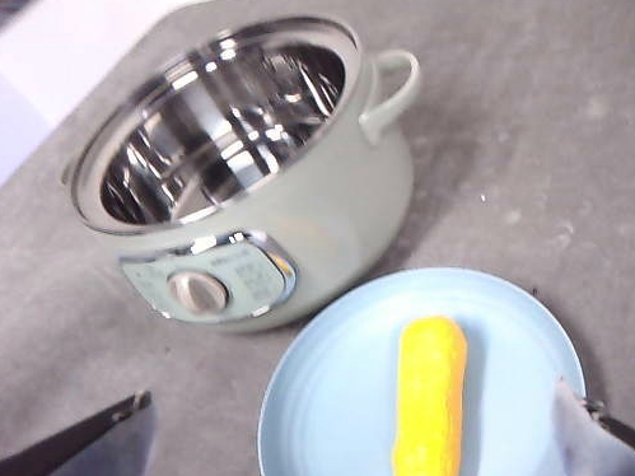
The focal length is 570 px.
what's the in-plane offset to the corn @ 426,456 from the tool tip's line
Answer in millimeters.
Right by 37 mm, down by 120 mm.
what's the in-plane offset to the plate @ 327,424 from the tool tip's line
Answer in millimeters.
Left by 20 mm, down by 143 mm.
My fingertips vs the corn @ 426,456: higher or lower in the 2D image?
Higher.
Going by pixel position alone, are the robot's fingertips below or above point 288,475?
Above.
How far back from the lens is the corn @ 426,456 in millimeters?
Approx. 309 mm.
